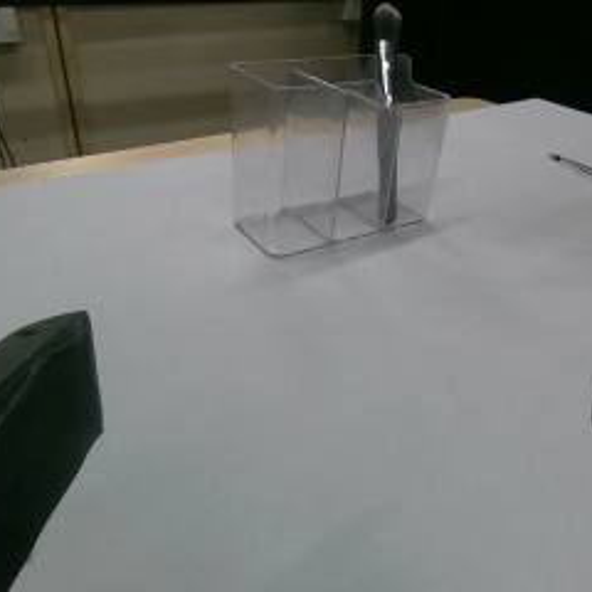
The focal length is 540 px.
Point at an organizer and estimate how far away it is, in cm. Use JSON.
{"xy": [314, 201], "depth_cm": 31.5}
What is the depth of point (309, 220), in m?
0.32
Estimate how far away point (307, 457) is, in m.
0.21
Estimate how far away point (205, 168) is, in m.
0.43
